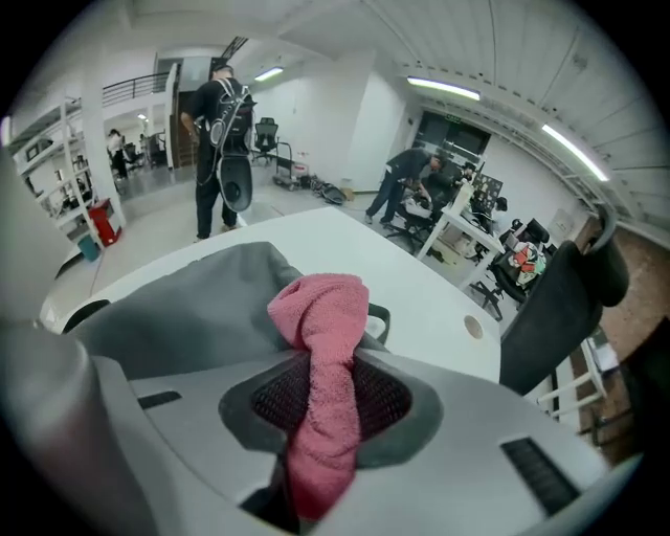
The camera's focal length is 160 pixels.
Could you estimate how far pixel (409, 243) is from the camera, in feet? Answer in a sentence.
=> Pixel (409, 243) appears at a camera distance of 6.8 ft.
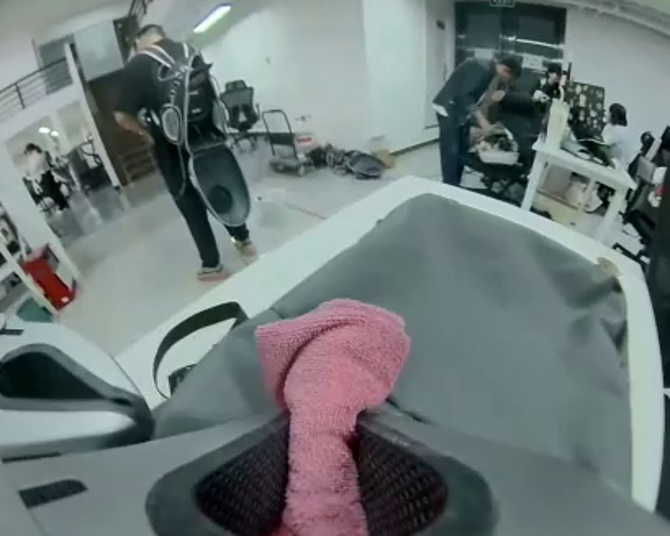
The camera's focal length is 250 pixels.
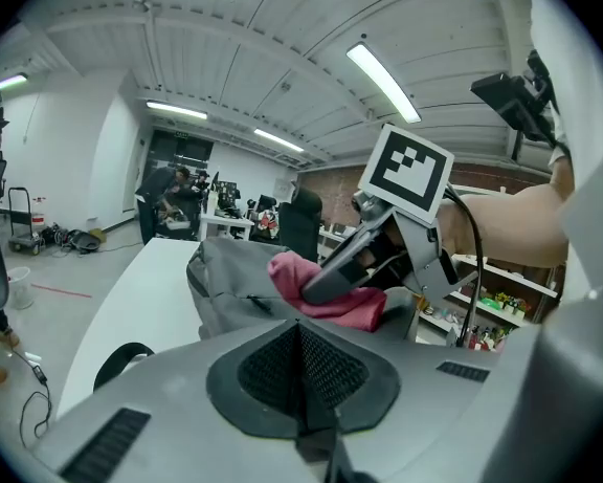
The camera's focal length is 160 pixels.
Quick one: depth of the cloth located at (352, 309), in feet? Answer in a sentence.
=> The camera sees the cloth located at (352, 309) at a depth of 0.5 ft.
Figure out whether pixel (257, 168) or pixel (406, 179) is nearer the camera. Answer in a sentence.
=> Pixel (406, 179) and pixel (257, 168) differ in depth, and the closer of them is pixel (406, 179).
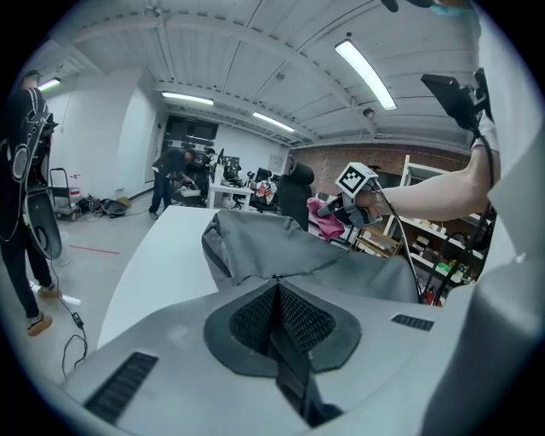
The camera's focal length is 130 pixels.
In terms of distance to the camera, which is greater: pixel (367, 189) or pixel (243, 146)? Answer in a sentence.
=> As for pixel (367, 189) and pixel (243, 146), the farther away is pixel (243, 146).
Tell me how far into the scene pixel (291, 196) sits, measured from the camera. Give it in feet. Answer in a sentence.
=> Seen from the camera, pixel (291, 196) lies at a depth of 2.8 ft.
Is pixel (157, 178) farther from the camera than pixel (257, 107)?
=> No
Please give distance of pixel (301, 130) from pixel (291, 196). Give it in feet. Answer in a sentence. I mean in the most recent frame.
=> A straight line from pixel (301, 130) to pixel (291, 196) would be 12.5 ft long.
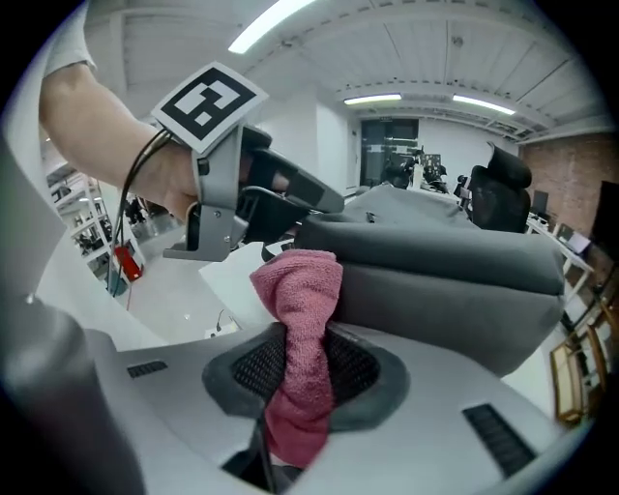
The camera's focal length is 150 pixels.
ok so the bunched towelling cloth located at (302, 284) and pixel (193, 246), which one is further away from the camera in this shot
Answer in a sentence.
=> For the bunched towelling cloth located at (302, 284) versus pixel (193, 246), the deeper object is pixel (193, 246).
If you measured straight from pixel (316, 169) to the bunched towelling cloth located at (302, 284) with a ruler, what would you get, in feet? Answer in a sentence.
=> The distance of pixel (316, 169) from the bunched towelling cloth located at (302, 284) is about 11.3 ft.
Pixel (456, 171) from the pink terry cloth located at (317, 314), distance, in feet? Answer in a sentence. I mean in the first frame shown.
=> The distance of pixel (456, 171) from the pink terry cloth located at (317, 314) is about 16.7 ft.
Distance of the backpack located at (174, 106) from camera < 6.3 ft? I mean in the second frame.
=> Yes
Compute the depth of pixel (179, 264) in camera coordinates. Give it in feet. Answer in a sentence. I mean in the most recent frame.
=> The camera is separated from pixel (179, 264) by 5.4 ft.
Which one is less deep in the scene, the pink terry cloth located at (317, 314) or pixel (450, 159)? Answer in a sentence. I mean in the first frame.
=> Depth-wise, of the pink terry cloth located at (317, 314) and pixel (450, 159), the nearer is the pink terry cloth located at (317, 314).
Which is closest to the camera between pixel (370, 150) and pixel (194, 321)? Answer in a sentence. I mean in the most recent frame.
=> Between pixel (370, 150) and pixel (194, 321), the one more in the foreground is pixel (194, 321).
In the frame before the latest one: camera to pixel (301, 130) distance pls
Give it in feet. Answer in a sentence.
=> Pixel (301, 130) lies at roughly 11.7 ft from the camera.
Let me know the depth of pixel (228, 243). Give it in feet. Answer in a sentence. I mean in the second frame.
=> Pixel (228, 243) appears at a camera distance of 6.5 ft.
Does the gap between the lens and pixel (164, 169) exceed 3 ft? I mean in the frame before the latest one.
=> Yes
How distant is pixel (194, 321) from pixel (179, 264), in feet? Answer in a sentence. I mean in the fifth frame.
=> The estimated distance from pixel (194, 321) to pixel (179, 264) is 3.9 ft.
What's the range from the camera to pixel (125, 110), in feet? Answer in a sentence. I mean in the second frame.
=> The z-distance from the camera to pixel (125, 110) is 2.9 ft.
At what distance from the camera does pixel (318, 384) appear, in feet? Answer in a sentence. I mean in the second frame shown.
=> In camera coordinates, pixel (318, 384) has a depth of 0.3 ft.
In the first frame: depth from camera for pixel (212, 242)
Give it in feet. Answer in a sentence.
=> Measured from the camera, pixel (212, 242) is 0.9 ft away.
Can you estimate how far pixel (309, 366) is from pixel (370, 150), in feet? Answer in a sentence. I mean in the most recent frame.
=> The direct distance between pixel (370, 150) and pixel (309, 366) works out to 19.1 ft.
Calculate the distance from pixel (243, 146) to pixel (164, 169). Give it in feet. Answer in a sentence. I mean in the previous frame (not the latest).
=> A string stretched from pixel (243, 146) to pixel (164, 169) would measure 10.7 ft.
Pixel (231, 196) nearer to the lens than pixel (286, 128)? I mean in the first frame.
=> Yes
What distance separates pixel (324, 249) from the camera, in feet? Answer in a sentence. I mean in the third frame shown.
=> The image puts pixel (324, 249) at a depth of 13.4 ft.
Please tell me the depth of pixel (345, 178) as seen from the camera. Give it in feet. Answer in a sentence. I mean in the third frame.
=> Seen from the camera, pixel (345, 178) lies at a depth of 12.7 ft.
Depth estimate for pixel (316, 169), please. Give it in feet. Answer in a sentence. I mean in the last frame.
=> The estimated depth of pixel (316, 169) from the camera is 9.8 ft.
